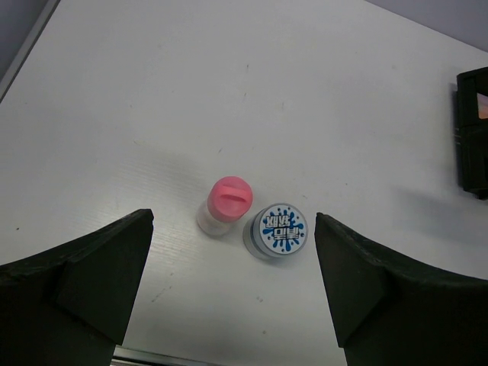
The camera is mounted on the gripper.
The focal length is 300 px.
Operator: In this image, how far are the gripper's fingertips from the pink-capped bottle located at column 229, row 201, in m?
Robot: It measures 0.135 m.
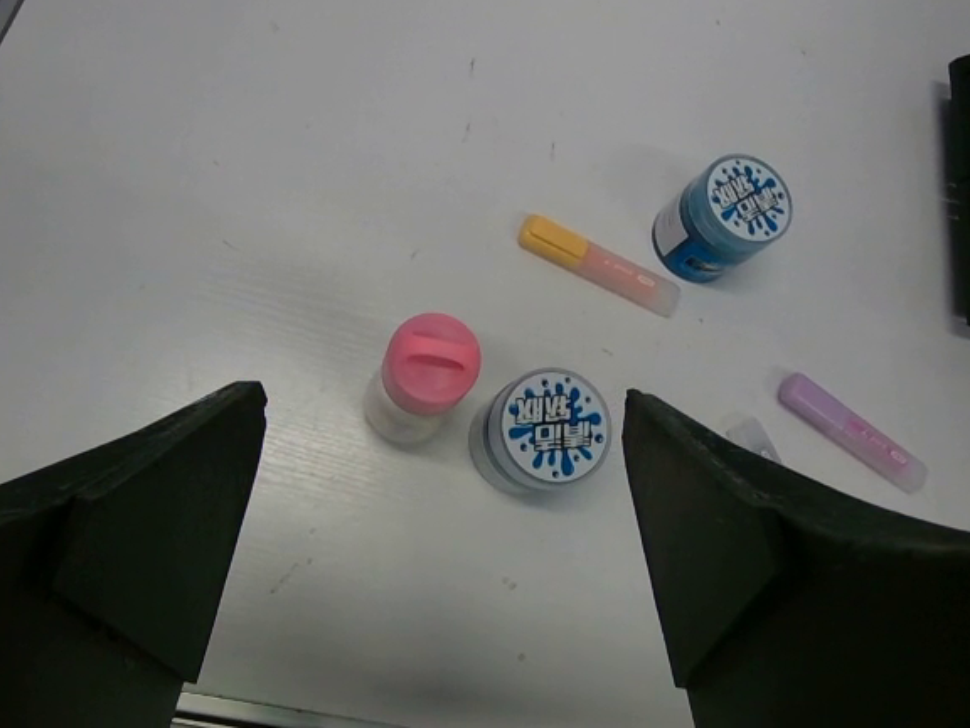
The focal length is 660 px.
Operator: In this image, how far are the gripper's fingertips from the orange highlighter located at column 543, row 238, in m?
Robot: It measures 0.305 m.
